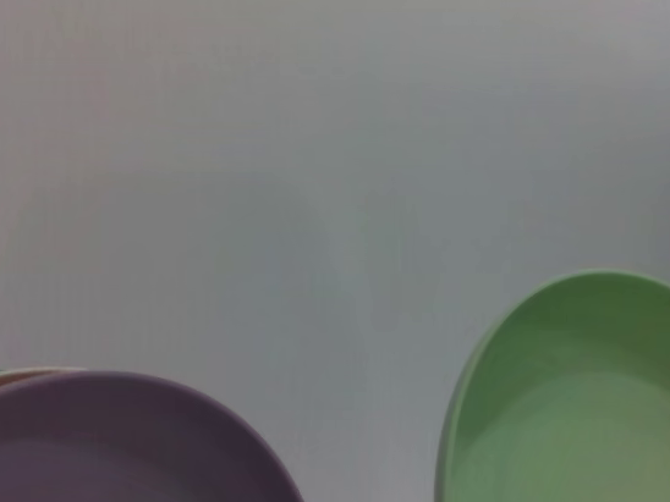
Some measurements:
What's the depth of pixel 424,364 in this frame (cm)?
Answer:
Looks like 61.9cm.
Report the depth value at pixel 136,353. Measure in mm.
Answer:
Approximately 490mm.
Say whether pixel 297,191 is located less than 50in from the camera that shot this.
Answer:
yes
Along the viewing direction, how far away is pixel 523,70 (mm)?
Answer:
Maybe 698mm.
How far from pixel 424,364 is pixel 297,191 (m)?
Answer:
Somewhere around 0.183m.
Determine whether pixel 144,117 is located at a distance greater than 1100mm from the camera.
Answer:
no
